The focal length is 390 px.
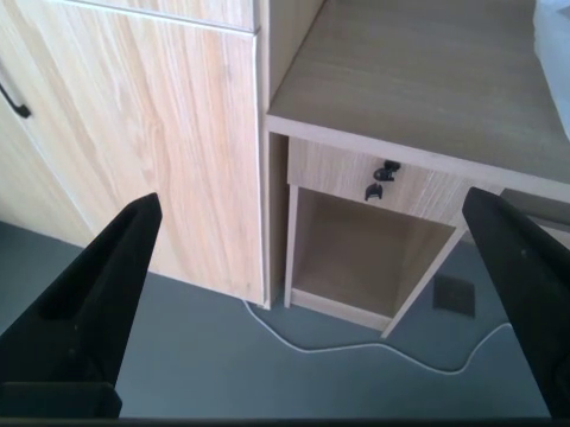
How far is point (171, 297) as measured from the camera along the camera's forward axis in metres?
1.052

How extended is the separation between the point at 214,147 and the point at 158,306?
2.072 ft

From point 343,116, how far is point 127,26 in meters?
0.270

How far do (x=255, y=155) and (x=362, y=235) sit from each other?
0.569 meters

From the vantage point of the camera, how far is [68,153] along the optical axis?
2.196 ft

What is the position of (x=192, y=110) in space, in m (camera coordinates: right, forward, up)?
(-0.118, 0.512, 0.133)

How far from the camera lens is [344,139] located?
1.583 feet

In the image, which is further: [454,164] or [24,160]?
[24,160]

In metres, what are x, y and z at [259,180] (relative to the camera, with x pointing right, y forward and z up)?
(-0.035, 0.585, 0.048)

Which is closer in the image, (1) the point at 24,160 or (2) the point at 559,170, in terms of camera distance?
(2) the point at 559,170

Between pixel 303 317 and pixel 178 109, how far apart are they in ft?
2.235

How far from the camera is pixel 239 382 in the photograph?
0.931m

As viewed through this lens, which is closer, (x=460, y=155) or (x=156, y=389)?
(x=460, y=155)

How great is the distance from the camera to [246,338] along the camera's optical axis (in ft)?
3.254

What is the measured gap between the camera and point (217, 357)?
3.156 ft

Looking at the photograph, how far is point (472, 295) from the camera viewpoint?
1.080 metres

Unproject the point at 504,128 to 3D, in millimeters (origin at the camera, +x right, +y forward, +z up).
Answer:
(272, 494, 105)

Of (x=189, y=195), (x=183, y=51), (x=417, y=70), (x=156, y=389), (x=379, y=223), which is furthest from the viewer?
(x=379, y=223)

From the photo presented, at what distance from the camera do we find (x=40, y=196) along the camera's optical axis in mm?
835

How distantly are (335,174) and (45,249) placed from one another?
0.969m

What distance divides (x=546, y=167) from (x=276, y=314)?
728mm

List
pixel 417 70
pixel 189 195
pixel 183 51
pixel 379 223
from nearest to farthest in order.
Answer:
pixel 183 51, pixel 417 70, pixel 189 195, pixel 379 223

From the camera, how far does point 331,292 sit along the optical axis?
94.5 centimetres
